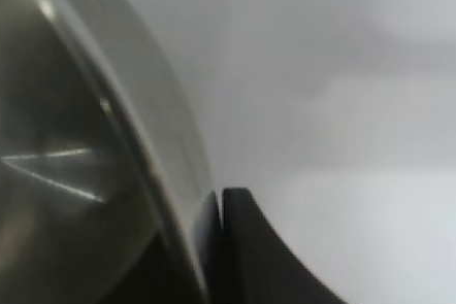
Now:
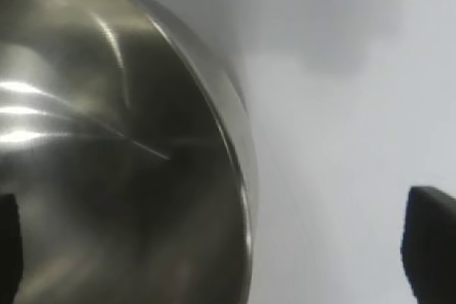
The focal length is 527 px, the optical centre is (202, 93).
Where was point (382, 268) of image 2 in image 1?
out of view
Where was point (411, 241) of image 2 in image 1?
on the gripper
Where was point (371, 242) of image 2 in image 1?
out of view
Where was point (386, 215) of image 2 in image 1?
out of view
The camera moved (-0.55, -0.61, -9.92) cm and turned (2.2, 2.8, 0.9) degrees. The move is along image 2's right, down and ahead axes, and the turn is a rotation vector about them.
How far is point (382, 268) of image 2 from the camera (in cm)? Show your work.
Match in image 1: out of view, so can't triangulate
Depth by eye ≈ 25.2 cm
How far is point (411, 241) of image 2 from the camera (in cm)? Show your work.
Match in image 1: it moves with the camera, so can't triangulate
Depth by eye ≈ 11.9 cm
